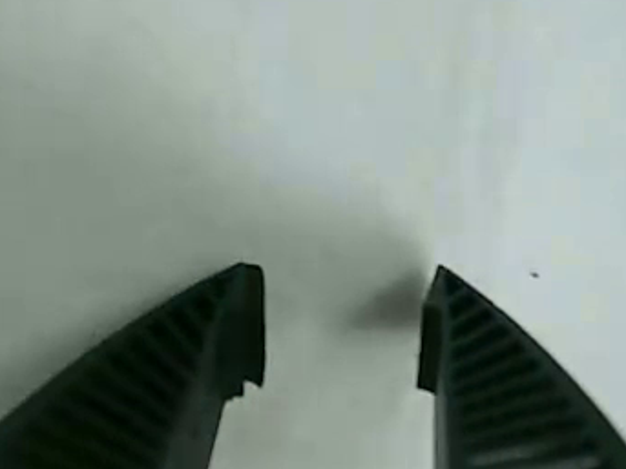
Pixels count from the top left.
**Question:** Report the point-to-point distance between the point at (517, 429) and the point at (225, 400). Measure in centimetres. Leave out the unit.
**Answer:** 4.4

**Question:** I want to know how far the point at (225, 400) is from the camera. Measure in centimetres. Leave out the unit.
**Answer:** 12.1

**Question:** How far into the scene is the point at (329, 431), counting from the camera? Measure in centimetres. Leave out the unit.
**Answer:** 13.1

